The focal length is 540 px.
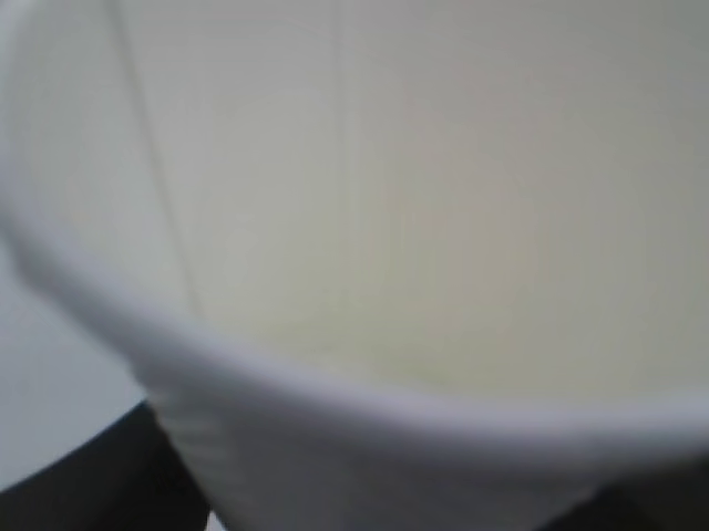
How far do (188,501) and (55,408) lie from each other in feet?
0.655

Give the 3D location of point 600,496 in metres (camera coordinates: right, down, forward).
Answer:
(0.032, 0.033, 0.072)

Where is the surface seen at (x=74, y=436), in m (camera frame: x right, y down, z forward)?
(-0.124, 0.084, 0.244)

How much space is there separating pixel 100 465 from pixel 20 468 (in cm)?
19.9

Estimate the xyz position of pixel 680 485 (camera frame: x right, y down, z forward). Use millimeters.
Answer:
(42, 31, 71)

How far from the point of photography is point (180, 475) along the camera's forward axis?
0.085 metres

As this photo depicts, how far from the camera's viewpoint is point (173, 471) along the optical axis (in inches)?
3.26

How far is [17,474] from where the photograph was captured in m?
0.230

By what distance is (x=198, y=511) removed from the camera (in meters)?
0.094

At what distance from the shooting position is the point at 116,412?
0.253m

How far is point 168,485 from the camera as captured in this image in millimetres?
82

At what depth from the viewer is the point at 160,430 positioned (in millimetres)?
85

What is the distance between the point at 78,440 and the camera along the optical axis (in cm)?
24.2

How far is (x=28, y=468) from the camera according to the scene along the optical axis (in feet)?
0.760
